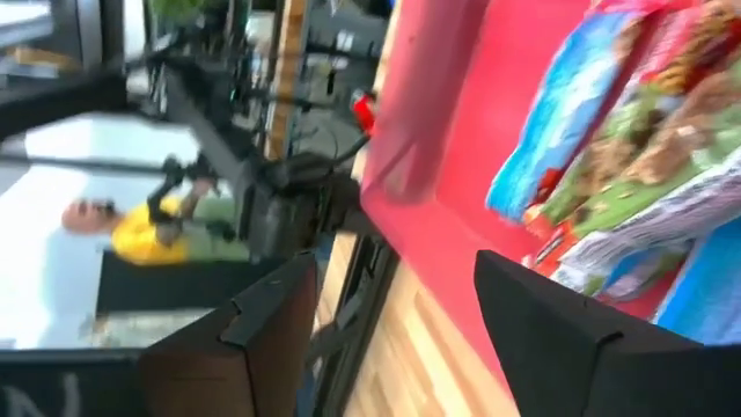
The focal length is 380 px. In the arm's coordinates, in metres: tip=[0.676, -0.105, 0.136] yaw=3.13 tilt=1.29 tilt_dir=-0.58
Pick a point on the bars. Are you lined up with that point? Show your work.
Bars: pixel (614, 127)
Where the gripper would land, going straight down: (647, 270)
Error right in the image ≈ -0.009 m
Error up in the image ≈ 0.060 m
Image right, in the arm's axes = (cos(yaw), sin(yaw)) = (cos(3.13), sin(3.13)) = (-1.000, 0.012)
Image up, in the arm's axes = (-sin(yaw), cos(yaw)) = (-0.012, -1.000)
Move = error right * image right + error up * image up = -0.009 * (-1.000, 0.012) + 0.060 * (-0.012, -1.000) = (0.008, -0.060) m
Target = tip + move = (0.676, -0.105) + (0.008, -0.060) = (0.684, -0.165) m
Distance to move = sqrt(0.008^2 + (-0.060)^2) = 0.061 m
Lined up (within 0.02 m)? 0.061 >= 0.02, so no
